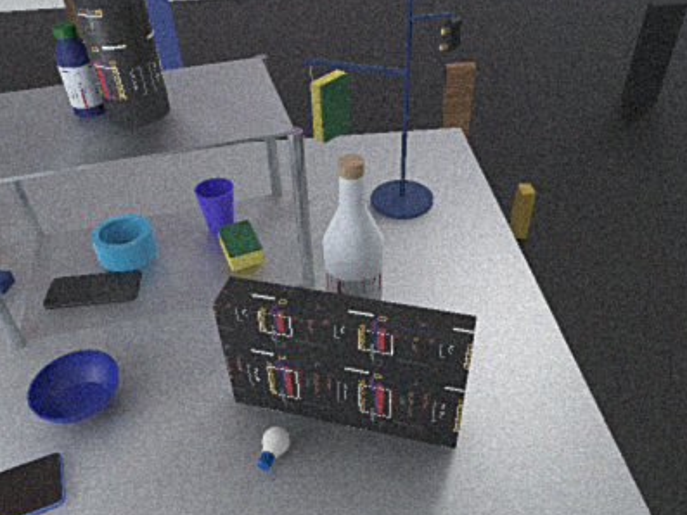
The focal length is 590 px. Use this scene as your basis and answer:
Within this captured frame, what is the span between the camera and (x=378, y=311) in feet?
2.145

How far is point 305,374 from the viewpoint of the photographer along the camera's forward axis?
707mm

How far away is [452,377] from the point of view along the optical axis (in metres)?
0.642

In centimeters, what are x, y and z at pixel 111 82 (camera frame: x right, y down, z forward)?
(-30.3, -22.9, 76.8)

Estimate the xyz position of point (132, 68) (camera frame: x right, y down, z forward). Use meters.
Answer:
(-0.273, -0.245, 0.761)

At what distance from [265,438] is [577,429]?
38.5cm

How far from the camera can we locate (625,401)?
1769 millimetres

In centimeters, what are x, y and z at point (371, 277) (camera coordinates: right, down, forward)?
(3.5, 2.5, 74.7)

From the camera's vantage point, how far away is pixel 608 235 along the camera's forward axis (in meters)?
2.372

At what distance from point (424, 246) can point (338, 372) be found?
1.315ft

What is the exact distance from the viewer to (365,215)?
712 millimetres

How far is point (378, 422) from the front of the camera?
2.398 ft

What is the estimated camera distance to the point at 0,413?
782 millimetres

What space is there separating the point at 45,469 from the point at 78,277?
0.354 m

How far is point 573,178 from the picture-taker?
2695mm

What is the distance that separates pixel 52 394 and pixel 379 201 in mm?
633
